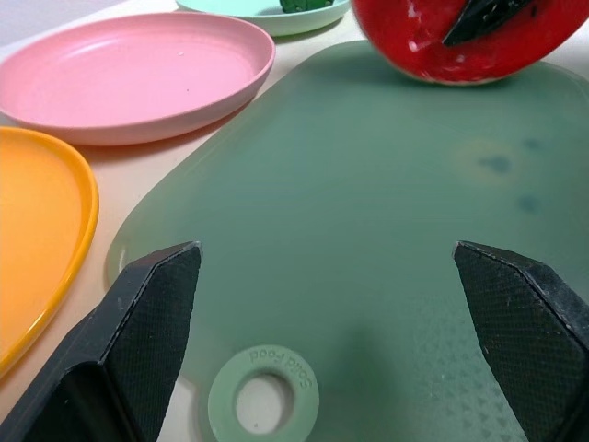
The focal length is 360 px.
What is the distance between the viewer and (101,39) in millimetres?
317

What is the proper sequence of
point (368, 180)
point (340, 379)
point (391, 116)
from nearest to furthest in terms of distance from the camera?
1. point (340, 379)
2. point (368, 180)
3. point (391, 116)

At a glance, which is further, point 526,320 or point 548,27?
point 548,27

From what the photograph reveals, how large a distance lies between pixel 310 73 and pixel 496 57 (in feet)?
0.422

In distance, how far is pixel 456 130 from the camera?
0.719ft

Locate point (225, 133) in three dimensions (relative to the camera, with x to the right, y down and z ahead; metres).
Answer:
(-0.044, -0.056, 0.230)

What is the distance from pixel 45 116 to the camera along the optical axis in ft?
0.801

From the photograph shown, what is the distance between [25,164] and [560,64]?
0.375m

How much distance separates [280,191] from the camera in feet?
0.620

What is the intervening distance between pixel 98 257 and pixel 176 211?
1.60 inches

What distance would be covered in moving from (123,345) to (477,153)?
0.663ft

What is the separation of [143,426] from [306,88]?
24.4cm

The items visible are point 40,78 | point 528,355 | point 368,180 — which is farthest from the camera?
point 40,78

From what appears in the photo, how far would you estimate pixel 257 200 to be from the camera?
0.185 metres

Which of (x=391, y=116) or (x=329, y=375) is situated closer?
(x=329, y=375)

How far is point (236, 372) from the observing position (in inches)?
4.87

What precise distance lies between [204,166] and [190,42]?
0.602ft

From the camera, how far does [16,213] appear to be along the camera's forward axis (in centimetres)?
18.0

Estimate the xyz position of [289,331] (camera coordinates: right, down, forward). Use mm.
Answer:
(-2, 40, 133)

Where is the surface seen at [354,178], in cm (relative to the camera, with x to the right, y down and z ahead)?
(3.2, -2.4, 19.4)

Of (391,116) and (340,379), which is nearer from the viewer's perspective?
(340,379)

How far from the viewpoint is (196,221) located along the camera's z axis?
176 mm

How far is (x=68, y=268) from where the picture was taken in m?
0.141
